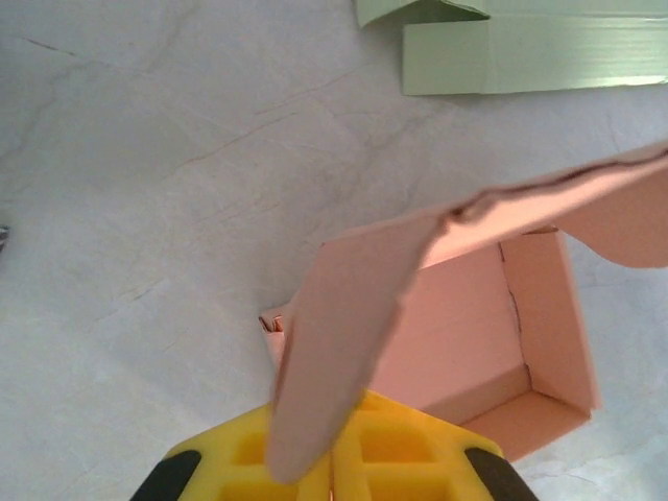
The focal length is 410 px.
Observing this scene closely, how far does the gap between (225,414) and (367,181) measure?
0.139m

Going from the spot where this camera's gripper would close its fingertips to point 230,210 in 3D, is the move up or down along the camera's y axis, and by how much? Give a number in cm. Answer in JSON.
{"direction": "up", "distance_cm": 5.5}

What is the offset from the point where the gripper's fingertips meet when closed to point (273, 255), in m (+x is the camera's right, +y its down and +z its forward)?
(-0.028, -0.034, 0.112)

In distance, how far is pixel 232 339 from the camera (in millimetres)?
200

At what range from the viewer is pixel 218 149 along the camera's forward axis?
0.643 feet

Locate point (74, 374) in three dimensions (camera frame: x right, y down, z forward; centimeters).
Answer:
(-11.3, 5.5, 18.1)

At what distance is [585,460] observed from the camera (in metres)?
0.266

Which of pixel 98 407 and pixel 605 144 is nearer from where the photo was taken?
pixel 98 407

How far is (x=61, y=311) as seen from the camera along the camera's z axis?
17.9 cm

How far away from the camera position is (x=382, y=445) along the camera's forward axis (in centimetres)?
7.1

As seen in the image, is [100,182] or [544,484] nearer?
[100,182]

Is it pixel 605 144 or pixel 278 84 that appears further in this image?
pixel 605 144

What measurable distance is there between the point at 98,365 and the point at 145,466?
5.3cm

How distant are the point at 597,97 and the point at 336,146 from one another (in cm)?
18.2

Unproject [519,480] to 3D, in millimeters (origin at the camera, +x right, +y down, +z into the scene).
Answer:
(26, 32, 56)

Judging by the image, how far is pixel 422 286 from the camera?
22.6cm

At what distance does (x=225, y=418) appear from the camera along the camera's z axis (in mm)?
200

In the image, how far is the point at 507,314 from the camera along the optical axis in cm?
24.3

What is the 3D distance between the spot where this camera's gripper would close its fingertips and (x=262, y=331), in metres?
0.116

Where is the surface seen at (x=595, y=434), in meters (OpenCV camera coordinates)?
(0.177, 0.121, 0.268)

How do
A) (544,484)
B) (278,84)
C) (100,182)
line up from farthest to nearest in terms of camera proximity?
(544,484) → (278,84) → (100,182)

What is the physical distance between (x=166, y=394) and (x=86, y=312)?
0.052 metres

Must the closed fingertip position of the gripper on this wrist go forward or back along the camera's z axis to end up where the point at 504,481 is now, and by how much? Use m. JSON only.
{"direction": "back", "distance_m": 0.038}

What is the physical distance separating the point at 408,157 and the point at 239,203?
0.095 meters

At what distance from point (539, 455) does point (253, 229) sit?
0.226 metres

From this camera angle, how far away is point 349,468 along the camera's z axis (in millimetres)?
59

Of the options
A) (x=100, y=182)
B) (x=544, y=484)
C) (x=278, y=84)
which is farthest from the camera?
(x=544, y=484)
